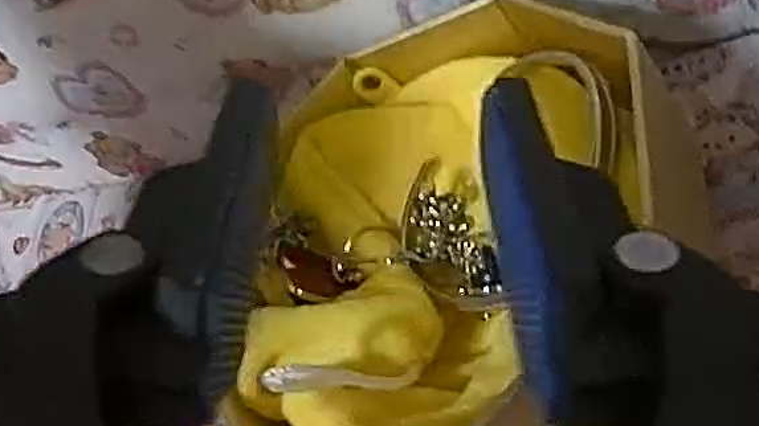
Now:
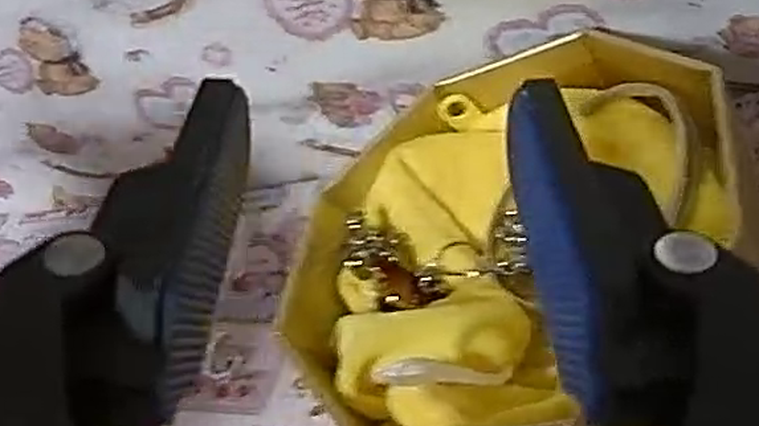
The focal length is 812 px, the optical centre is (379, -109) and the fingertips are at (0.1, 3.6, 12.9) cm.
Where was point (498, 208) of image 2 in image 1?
[412, 190]
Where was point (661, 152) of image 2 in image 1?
[579, 124]
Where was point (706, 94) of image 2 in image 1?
[621, 57]
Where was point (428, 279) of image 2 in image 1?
[341, 268]
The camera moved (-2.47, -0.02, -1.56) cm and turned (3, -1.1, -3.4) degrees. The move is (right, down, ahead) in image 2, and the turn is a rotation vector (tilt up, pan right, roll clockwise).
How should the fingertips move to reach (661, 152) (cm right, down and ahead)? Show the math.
Match in image 1: (579, 124)
Lens distortion: too large to triangulate
Estimated depth ≈ 18.3 cm
Right of the camera ≈ 6.9 cm
Down from the camera ≈ 6.4 cm
Offset = (right, down, depth) - fingertips = (6.9, 6.4, 18.3) - (0.1, 3.6, 12.9) = (6.8, 2.8, 5.4) cm
Between the fingers? no
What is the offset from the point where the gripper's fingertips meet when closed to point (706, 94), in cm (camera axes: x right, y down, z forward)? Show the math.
Match in image 1: (621, 57)
Lens distortion: too large to triangulate
Estimated depth ≈ 17.9 cm
Right of the camera ≈ 7.8 cm
Down from the camera ≈ 4.9 cm
Offset = (right, down, depth) - fingertips = (7.8, 4.9, 17.9) - (0.1, 3.6, 12.9) = (7.7, 1.3, 5.0) cm
Between the fingers? no
